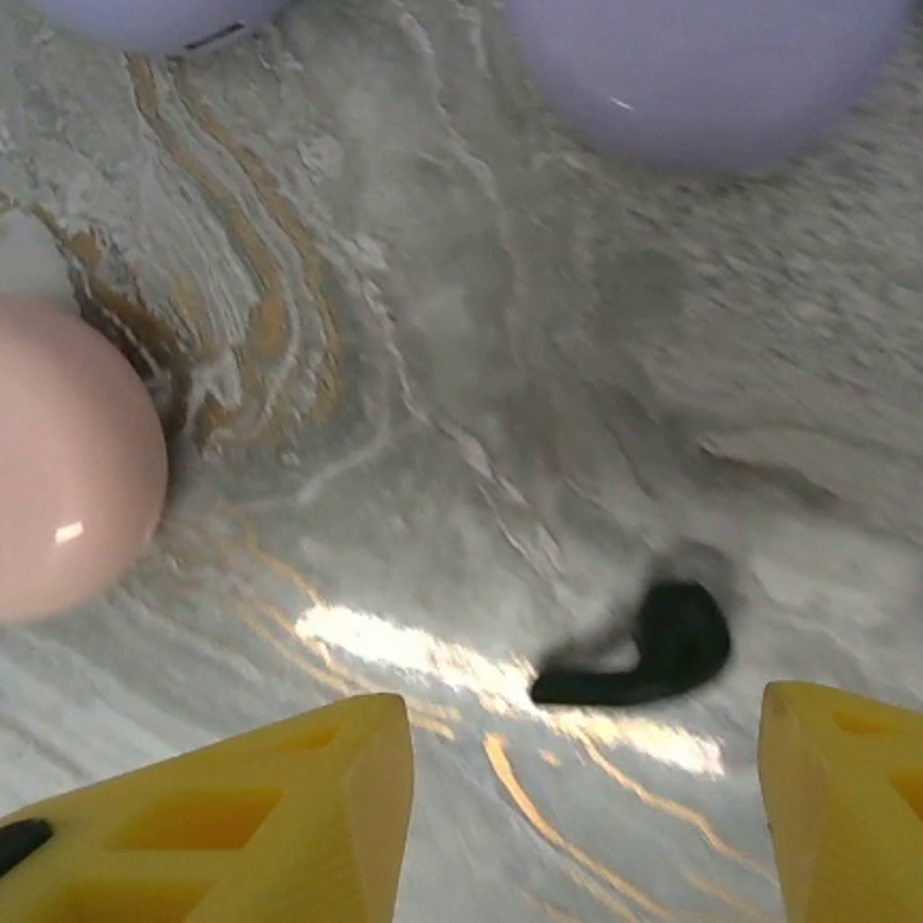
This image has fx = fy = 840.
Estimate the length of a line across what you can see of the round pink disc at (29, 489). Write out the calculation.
True size ≈ 4.7 cm
Endpoints: (29, 299), (29, 619)
Size in the image = 619 - 299 = 320 px
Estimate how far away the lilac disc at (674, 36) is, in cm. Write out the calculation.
True size ≈ 4.5 cm
Endpoints: (516, 36), (900, 36)
Size in the image = 900 - 516 = 384 px
Distance = focal length * true size / size in the image = 840 * 4.5 / 384 = 9.8 cm
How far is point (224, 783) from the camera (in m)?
0.071
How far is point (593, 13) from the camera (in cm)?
9.6
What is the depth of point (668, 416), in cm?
12.2
